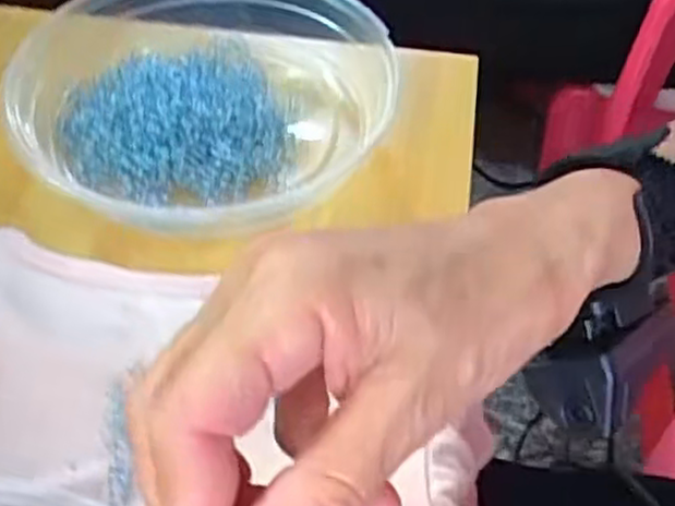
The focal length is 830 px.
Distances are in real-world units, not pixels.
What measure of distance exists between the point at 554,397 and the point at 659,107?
590mm

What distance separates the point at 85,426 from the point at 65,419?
0.011 meters

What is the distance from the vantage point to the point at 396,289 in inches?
7.96

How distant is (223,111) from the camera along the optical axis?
1.414 feet

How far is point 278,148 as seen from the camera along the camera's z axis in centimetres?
43.8

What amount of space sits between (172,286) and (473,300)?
0.690ft

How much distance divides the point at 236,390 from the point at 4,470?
0.612 ft

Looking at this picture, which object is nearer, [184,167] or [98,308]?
[98,308]

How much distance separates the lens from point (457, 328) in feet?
0.676

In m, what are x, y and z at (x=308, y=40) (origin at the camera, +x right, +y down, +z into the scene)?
(-0.018, -0.131, 0.504)

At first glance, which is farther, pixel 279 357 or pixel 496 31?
pixel 496 31

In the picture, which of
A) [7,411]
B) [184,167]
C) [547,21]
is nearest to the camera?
[7,411]

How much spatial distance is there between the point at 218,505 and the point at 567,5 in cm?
74.0

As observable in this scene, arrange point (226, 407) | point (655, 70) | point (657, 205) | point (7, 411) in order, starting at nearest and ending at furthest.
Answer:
1. point (226, 407)
2. point (657, 205)
3. point (7, 411)
4. point (655, 70)

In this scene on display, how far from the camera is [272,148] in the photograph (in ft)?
1.430

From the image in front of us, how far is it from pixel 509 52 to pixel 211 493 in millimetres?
765

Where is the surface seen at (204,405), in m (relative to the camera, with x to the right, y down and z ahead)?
(-0.030, 0.034, 0.189)

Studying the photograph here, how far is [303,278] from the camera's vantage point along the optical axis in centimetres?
19.8

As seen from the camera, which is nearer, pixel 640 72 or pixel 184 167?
pixel 184 167

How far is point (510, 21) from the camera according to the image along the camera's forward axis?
32.79 inches

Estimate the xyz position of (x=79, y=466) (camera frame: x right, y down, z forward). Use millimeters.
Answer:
(-101, 83, 330)

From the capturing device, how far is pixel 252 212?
0.372 m

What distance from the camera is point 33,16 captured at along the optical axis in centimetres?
52.5
